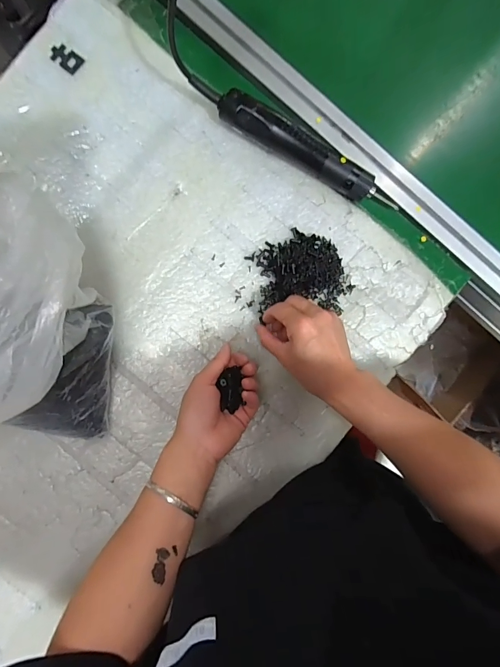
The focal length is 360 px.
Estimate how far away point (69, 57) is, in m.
0.441
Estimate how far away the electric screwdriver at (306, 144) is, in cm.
42.5
